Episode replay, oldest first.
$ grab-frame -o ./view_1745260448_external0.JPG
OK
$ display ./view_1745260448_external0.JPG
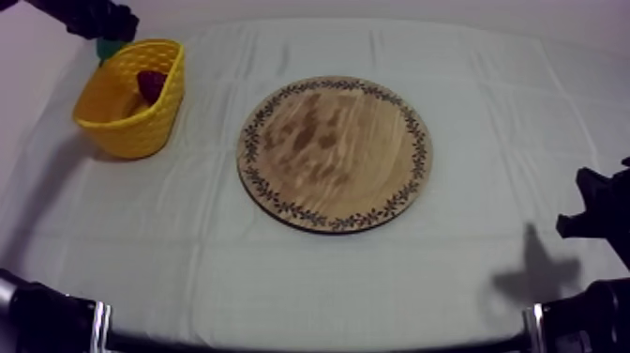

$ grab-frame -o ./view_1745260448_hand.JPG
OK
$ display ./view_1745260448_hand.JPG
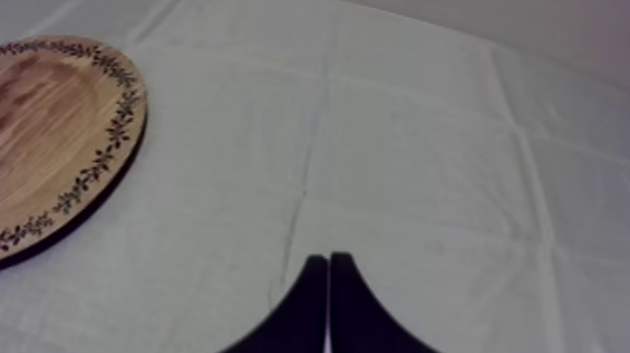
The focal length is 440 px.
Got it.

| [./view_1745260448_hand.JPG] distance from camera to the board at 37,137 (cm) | 32.9 |
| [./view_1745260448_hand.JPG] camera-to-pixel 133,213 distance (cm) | 30.4 |
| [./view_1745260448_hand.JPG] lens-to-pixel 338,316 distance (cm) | 8.4 |
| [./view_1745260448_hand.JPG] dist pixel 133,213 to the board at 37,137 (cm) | 13.1 |
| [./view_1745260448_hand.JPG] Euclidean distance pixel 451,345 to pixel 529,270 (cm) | 10.8 |
